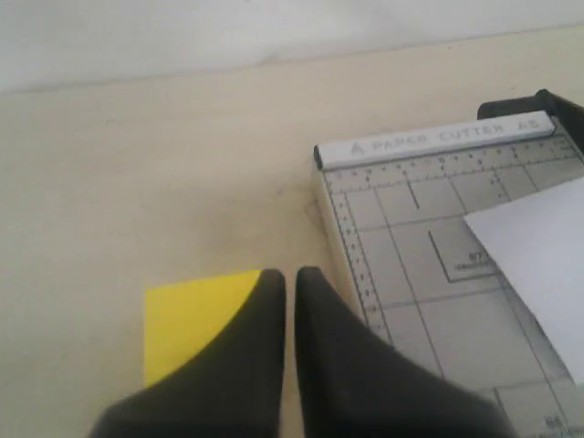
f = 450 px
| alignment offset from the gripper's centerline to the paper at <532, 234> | 0.15 m right, then 0.05 m down |
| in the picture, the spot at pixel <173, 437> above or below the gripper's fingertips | below |
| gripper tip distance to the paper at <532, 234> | 0.21 m |
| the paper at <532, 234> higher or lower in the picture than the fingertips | higher |
